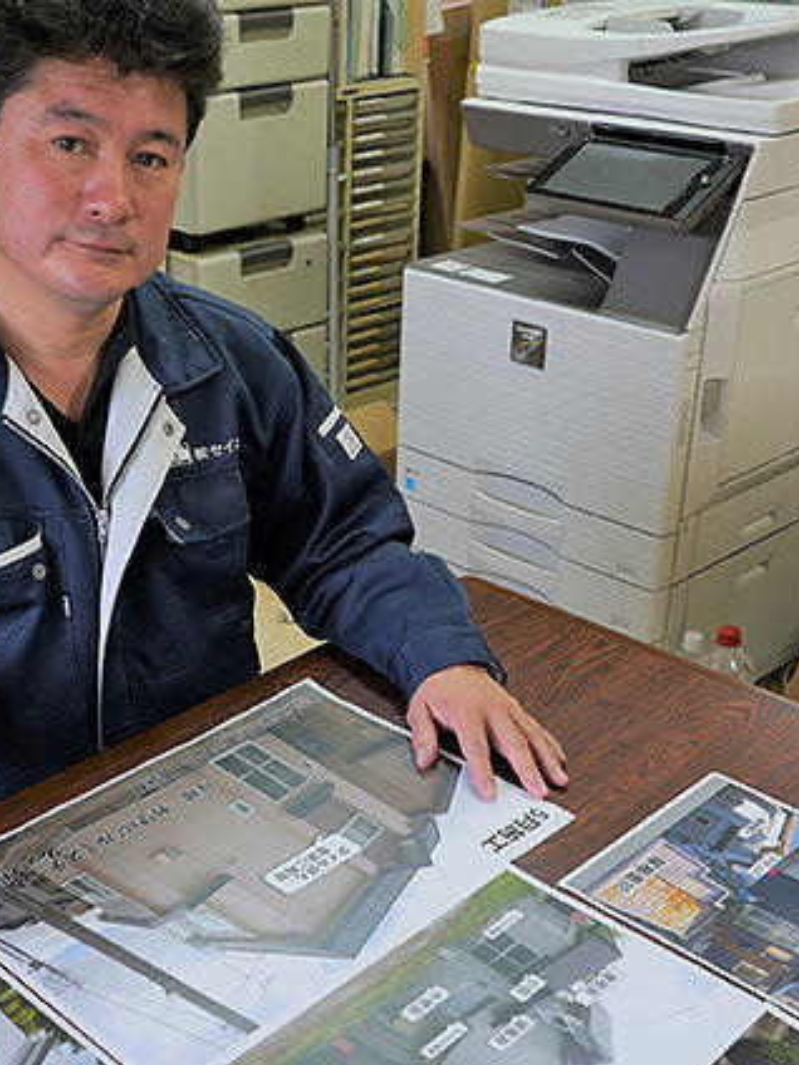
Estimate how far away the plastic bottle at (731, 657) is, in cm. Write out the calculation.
Edges: (703, 656), (754, 676)
Actual size ≈ 9.9 cm
Apparent size = √((754 - 703)² + (676 - 656)²) = 55 px
Focal length ≈ 1370 px
Depth = focal length × actual size / apparent size = 1370 × 9.9 / 55 = 246.6 cm
